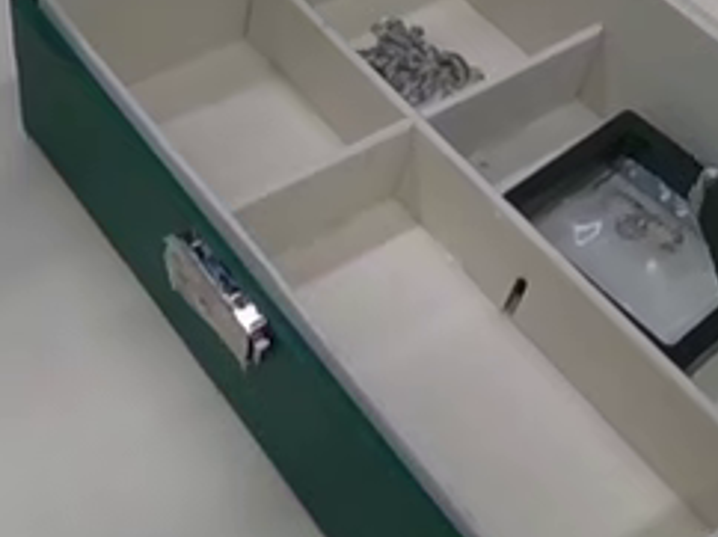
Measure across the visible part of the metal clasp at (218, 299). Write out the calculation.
True span ≈ 3.7 cm
Edge pixels: (167, 242), (265, 353)
Span in the image = √((265 − 167)² + (353 − 242)²) = 148 px
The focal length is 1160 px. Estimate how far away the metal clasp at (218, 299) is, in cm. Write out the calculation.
Depth = focal length × true span ÷ span in the image = 1160 × 3.7 ÷ 148 = 29.0 cm
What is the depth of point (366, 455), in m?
0.245
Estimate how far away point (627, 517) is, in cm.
28.6
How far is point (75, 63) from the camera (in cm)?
31.4
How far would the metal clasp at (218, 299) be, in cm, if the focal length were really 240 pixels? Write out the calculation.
Depth = focal length × true span ÷ span in the image = 240 × 3.7 ÷ 148 = 6.0 cm
